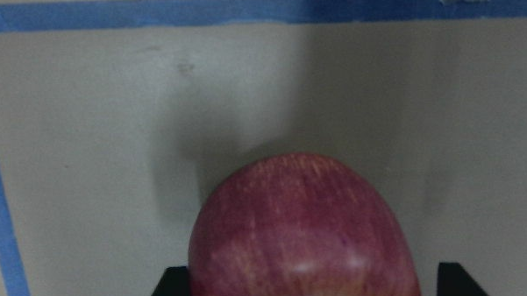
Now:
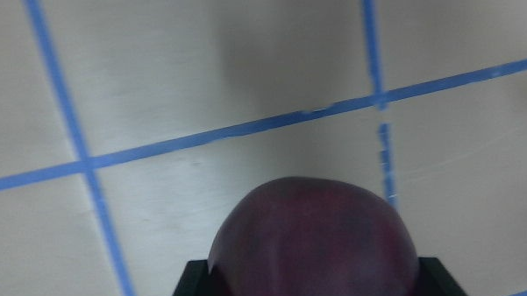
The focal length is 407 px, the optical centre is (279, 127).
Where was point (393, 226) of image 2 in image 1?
on the gripper
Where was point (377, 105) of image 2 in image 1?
out of view
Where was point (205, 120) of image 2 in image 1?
out of view
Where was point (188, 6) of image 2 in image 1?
out of view
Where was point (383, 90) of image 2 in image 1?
out of view
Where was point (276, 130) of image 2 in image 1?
[370, 26]
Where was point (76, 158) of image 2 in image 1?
out of view
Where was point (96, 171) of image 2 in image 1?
out of view
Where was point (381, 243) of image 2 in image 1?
moved
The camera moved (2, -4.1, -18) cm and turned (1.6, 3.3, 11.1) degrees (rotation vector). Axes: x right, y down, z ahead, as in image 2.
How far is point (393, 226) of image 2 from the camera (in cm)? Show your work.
Match in image 1: it moves with the camera, so can't triangulate
Estimated depth ~ 14.1 cm
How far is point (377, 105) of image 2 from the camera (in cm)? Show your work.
Match in image 1: out of view, so can't triangulate
Estimated depth ~ 34.1 cm
